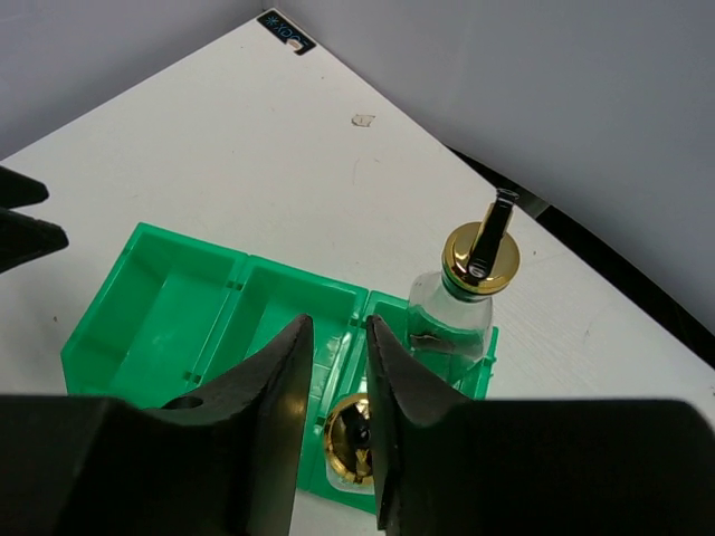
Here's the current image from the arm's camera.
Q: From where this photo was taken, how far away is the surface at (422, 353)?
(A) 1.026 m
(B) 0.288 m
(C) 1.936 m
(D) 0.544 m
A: B
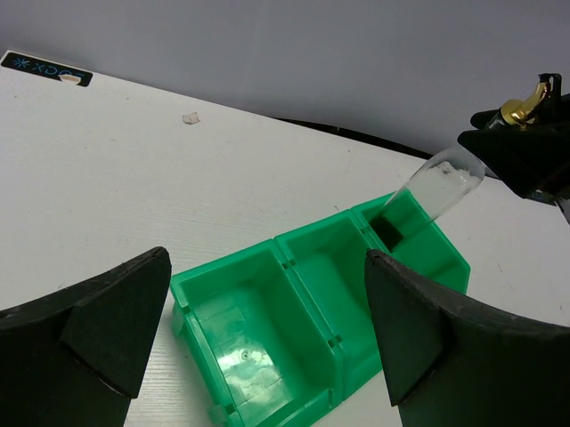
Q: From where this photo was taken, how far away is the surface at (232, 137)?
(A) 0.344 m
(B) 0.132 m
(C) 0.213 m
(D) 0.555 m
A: D
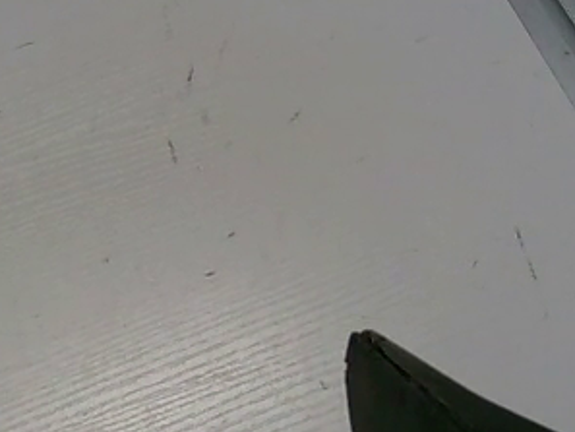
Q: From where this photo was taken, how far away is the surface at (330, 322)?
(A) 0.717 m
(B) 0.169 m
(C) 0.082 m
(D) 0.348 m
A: D
